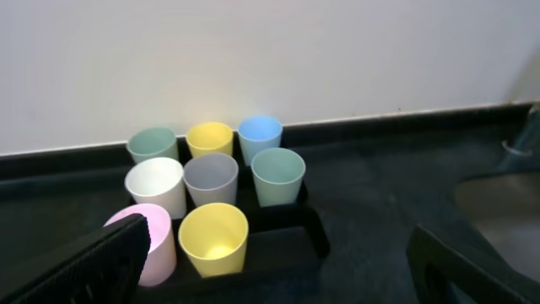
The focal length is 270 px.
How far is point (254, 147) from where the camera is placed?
0.437 meters

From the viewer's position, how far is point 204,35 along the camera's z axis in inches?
15.79

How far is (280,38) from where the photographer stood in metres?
0.424

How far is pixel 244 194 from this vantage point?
0.444m

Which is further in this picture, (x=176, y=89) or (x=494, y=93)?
(x=494, y=93)

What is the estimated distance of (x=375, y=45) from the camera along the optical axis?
45.9cm

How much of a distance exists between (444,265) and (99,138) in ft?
1.748

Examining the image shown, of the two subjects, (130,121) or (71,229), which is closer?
(71,229)

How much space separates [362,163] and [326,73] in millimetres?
186

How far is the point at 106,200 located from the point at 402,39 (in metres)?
0.568

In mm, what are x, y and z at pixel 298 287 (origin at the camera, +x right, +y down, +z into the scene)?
(43, 168, 340)

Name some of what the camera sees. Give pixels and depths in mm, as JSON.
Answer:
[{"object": "yellow cup", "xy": [213, 240], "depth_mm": 352}, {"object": "pink cup", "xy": [160, 248], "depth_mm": 292}]

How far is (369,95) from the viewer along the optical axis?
516mm

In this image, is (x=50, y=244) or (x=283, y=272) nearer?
(x=283, y=272)

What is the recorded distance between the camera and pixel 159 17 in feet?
1.243

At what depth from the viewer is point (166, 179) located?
0.393 metres

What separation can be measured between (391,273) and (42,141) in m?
0.585

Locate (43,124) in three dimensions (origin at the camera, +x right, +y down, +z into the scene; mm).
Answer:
(-364, -47, 448)
